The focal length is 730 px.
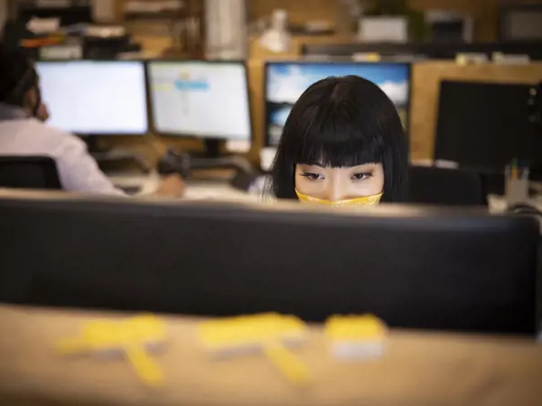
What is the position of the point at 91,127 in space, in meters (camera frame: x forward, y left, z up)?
(3.24, 0.80, 0.34)

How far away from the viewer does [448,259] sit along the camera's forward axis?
80 centimetres

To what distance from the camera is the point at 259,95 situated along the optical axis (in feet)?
10.2

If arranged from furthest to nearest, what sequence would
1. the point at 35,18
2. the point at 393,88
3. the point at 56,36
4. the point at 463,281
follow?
the point at 35,18
the point at 56,36
the point at 393,88
the point at 463,281

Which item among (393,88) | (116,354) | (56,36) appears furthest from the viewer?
(56,36)

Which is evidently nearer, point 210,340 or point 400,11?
point 210,340

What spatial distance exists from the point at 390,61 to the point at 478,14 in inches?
166

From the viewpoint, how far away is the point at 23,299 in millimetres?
903

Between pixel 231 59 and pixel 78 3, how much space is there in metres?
4.46

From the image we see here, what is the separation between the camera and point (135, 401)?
582 millimetres

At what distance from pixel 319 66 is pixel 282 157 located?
151cm

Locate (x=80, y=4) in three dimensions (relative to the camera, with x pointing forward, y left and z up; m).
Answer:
(6.86, 1.80, 1.88)

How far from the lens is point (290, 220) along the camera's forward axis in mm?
806

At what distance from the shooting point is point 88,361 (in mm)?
649

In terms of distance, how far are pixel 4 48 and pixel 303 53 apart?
1512 millimetres

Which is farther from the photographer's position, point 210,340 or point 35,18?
point 35,18

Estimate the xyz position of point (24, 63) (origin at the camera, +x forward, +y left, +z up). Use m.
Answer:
(2.58, 0.88, 0.50)

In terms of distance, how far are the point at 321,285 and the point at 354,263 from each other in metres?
0.05

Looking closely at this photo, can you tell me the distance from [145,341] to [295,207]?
0.78ft

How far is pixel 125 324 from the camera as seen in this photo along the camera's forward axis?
70cm

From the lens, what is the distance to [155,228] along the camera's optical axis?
85 centimetres

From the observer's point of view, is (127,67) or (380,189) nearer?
(380,189)

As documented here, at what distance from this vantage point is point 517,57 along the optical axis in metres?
3.34
